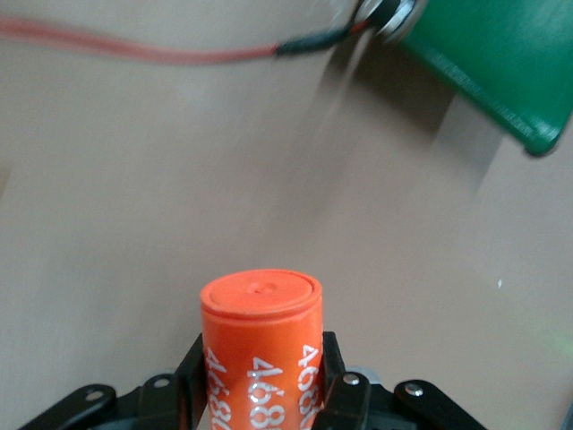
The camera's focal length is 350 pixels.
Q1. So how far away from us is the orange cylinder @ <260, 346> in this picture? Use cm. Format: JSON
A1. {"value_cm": 11}

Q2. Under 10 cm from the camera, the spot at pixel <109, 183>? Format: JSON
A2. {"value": false}

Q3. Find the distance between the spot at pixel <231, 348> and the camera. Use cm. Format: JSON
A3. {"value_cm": 11}

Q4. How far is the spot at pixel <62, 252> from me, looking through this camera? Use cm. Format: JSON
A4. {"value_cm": 22}

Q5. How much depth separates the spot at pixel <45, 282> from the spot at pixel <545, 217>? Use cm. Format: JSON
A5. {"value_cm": 15}

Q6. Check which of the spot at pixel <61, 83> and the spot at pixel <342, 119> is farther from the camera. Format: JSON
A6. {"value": "spot at pixel <342, 119>"}

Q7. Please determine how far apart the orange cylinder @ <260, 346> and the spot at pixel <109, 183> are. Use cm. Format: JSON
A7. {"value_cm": 17}

